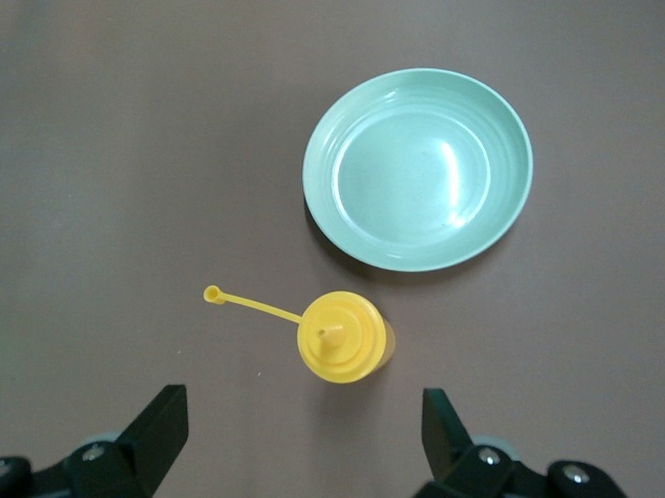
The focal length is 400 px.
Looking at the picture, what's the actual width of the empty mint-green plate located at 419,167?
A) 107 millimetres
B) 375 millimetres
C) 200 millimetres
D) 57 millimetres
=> C
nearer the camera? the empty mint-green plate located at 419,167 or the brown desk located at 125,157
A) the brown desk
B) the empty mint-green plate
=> B
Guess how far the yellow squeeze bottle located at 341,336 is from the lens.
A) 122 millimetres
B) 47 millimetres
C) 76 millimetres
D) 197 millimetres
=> D
